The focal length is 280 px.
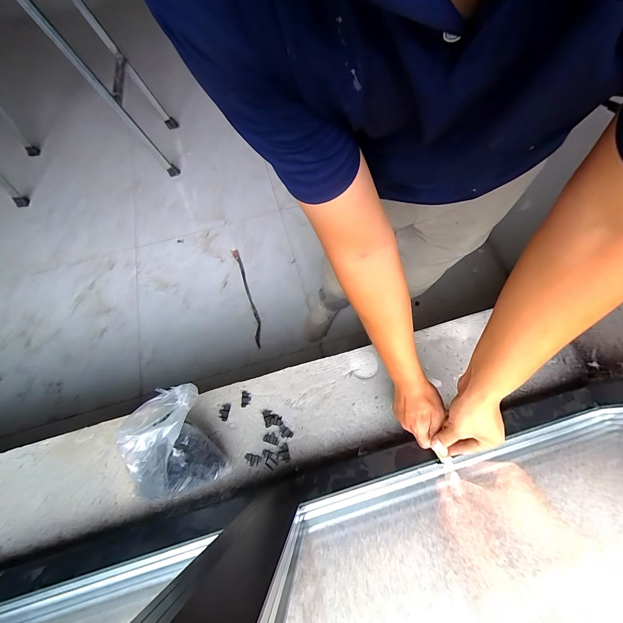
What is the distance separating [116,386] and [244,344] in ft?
1.90

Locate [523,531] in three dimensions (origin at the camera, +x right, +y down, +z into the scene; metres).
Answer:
(0.370, 0.383, 0.488)

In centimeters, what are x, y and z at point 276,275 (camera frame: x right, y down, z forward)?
(-17.7, -18.3, 141.7)

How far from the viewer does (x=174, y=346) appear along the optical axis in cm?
133.5

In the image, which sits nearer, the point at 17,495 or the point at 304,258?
the point at 17,495

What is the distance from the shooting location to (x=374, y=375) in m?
0.60

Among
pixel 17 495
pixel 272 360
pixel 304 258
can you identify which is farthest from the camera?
pixel 304 258

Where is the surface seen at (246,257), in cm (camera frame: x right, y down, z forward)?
(-33.8, -27.9, 145.1)

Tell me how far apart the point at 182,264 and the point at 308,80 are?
4.747 feet

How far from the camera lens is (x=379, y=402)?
579 millimetres

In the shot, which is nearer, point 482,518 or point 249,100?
point 249,100

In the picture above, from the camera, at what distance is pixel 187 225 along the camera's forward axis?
1.57 m

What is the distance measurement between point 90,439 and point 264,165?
1.65 metres

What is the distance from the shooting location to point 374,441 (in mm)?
552

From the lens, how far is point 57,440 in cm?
58.8

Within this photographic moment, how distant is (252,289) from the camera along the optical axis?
4.497ft

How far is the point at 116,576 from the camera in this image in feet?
1.44

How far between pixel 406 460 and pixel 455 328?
1.013ft

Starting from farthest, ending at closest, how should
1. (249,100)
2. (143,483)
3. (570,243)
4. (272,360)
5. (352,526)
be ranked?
(272,360) > (352,526) > (143,483) > (570,243) > (249,100)

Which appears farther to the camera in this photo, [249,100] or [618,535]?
[618,535]

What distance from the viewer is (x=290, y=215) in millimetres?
1546

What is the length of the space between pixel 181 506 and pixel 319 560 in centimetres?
26.8

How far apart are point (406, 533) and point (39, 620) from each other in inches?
22.87
